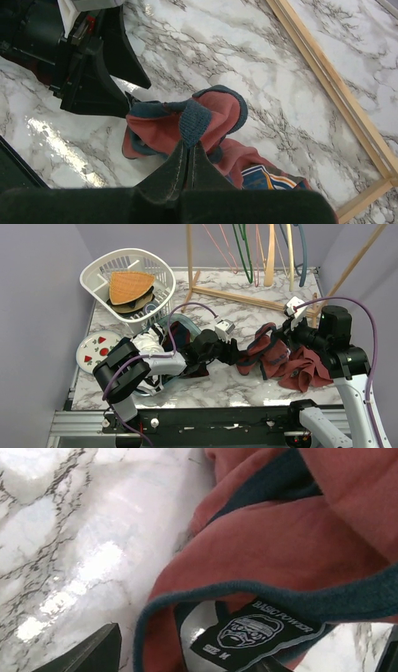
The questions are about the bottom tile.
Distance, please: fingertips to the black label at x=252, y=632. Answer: The gap from the gripper tips to the black label at x=252, y=632 is around 3.7 cm.
